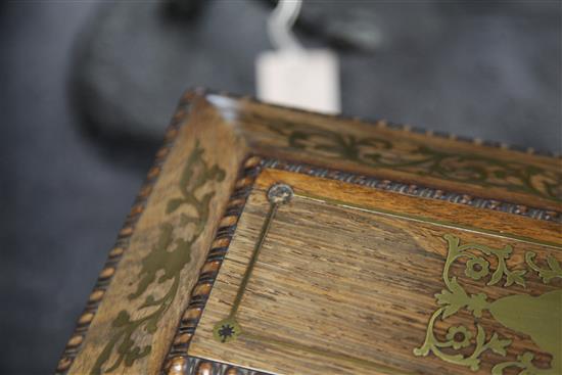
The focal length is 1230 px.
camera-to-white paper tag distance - 41 cm
